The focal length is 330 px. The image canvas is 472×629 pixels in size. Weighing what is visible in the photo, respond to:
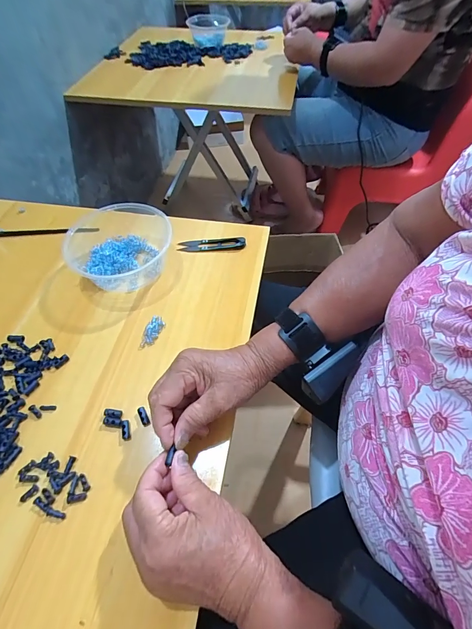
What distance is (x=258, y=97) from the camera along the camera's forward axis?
0.970 m

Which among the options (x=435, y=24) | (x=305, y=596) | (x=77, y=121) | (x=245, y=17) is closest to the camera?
(x=305, y=596)

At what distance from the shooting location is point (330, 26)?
38.83 inches

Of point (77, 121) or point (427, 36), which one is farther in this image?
point (77, 121)

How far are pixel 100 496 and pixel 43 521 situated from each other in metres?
0.051

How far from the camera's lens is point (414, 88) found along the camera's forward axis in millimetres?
806

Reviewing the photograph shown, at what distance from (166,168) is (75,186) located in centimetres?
67.2

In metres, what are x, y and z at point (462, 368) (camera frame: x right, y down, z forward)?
(0.136, 0.032, 0.195)

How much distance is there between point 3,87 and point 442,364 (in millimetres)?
913

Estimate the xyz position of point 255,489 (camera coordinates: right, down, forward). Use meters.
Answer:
(0.046, 0.405, 0.756)

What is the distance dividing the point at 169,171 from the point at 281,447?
4.343ft

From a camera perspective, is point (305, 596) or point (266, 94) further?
point (266, 94)

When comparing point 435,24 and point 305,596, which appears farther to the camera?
point 435,24

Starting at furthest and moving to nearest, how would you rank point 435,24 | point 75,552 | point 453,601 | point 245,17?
point 245,17
point 435,24
point 75,552
point 453,601

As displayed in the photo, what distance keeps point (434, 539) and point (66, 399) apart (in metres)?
0.357

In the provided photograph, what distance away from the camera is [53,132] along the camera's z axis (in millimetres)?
838

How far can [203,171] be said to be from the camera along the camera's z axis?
1.477m

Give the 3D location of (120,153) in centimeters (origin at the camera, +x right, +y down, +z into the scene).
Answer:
(-40.9, -57.2, 115.6)

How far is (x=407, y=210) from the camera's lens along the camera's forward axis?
0.311 m

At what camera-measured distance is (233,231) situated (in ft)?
1.686

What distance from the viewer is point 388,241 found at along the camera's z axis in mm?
320

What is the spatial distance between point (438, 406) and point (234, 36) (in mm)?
1260

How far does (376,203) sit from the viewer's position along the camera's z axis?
1066 mm
